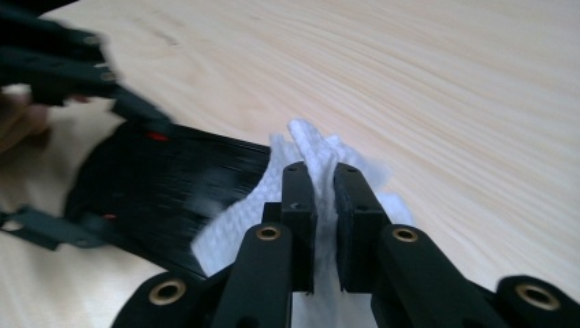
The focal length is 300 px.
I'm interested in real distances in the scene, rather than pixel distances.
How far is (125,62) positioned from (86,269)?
0.654 ft

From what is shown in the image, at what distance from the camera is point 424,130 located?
18.9cm

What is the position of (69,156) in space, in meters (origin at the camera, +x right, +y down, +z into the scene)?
(-0.153, -0.006, 0.205)

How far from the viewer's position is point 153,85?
247 millimetres

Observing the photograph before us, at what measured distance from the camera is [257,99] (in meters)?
0.224

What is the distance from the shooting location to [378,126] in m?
0.195

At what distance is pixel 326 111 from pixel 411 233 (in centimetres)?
15.0

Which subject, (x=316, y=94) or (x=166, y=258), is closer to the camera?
(x=166, y=258)

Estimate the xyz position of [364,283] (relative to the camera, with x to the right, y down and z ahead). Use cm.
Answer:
(1.9, 3.1, 7.6)

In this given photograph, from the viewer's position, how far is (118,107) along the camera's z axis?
16.9 centimetres

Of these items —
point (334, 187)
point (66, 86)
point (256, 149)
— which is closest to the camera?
point (334, 187)

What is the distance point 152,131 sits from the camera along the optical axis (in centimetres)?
17.0

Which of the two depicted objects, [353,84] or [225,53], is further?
[225,53]

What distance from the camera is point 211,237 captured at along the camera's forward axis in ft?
0.350

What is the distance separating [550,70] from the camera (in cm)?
21.4

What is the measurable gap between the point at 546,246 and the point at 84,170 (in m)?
0.239

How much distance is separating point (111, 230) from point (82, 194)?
0.102ft

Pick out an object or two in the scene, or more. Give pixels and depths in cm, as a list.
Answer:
- white wipe (308, 153): 10.6 cm
